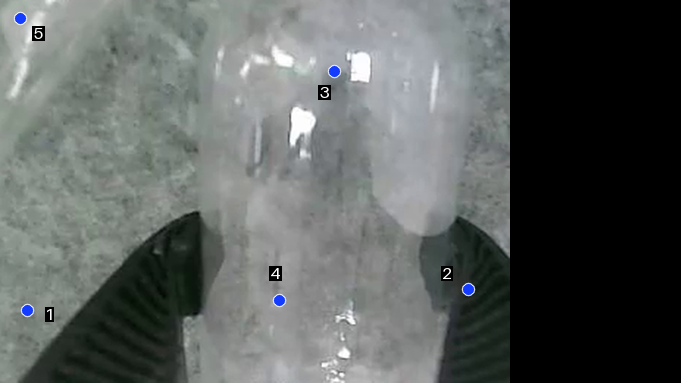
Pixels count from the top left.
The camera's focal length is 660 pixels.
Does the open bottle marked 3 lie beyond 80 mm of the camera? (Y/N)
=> Y
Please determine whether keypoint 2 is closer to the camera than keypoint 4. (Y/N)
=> Y
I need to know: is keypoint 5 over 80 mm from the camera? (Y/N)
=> Y
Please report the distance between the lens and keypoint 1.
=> Around 144 mm
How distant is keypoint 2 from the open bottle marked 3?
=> Around 43 mm
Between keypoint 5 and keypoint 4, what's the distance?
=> Around 69 mm
